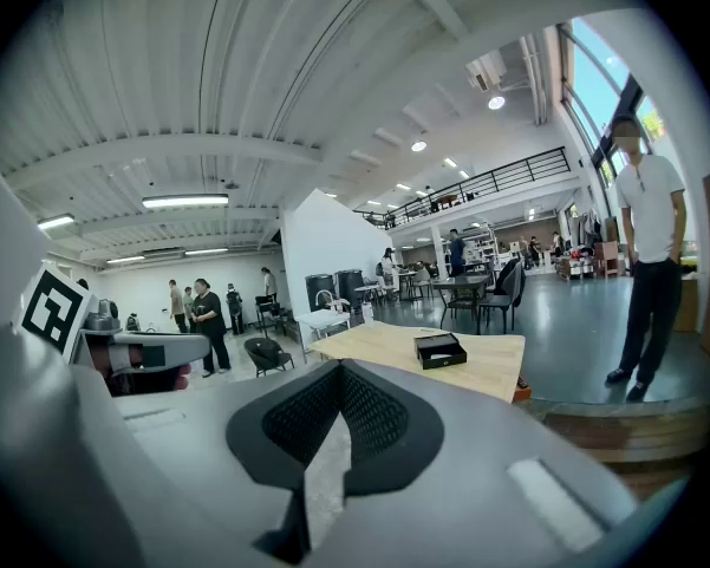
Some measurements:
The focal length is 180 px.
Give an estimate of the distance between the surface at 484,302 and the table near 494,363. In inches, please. About 50.9 in.
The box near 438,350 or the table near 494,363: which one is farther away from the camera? The box.
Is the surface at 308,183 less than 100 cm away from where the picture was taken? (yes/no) No.
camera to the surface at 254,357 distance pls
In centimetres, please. About 166.2 cm.
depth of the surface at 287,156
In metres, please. About 1.584 m.
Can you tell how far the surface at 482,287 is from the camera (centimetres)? About 216.2 cm.
